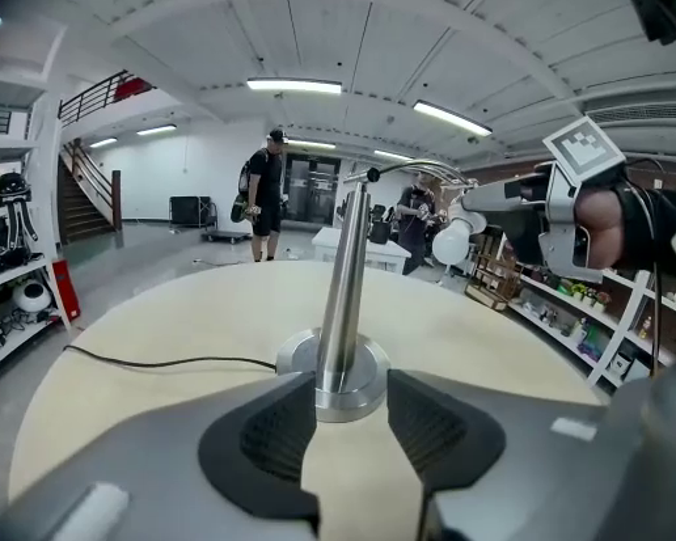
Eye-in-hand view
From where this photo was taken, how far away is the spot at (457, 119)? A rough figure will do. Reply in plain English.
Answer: Its depth is about 2.1m.
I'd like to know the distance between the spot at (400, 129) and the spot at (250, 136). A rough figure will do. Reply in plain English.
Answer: They're about 3.4m apart.
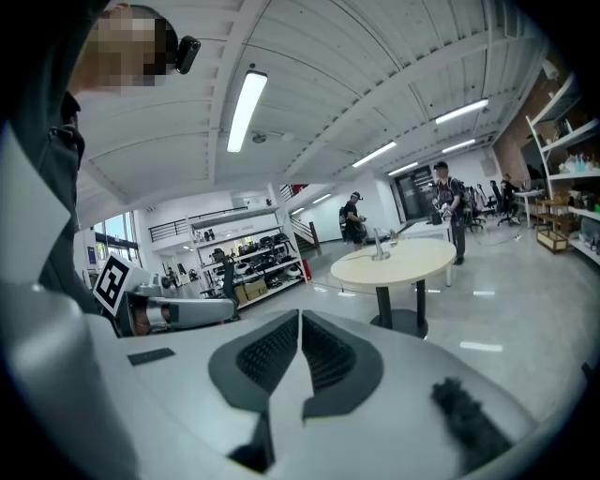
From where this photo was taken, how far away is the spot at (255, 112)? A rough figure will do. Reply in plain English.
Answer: Its depth is about 1.5m.
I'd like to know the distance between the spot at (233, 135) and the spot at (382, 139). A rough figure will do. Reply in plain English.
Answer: They're about 3.6m apart.
